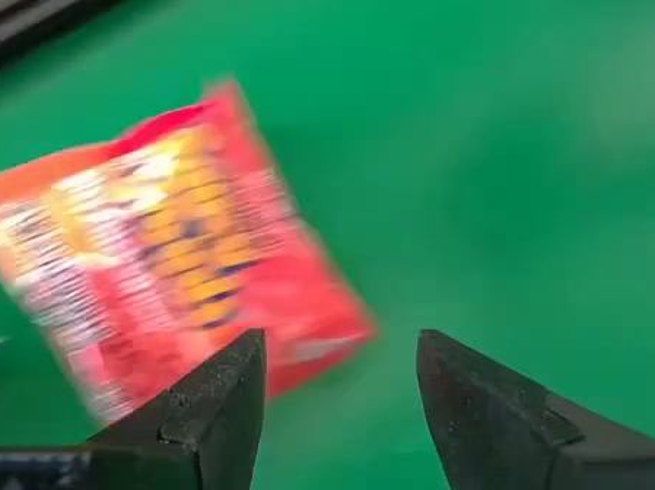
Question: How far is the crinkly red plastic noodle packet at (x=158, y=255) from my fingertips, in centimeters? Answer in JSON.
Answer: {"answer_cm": 10.3}

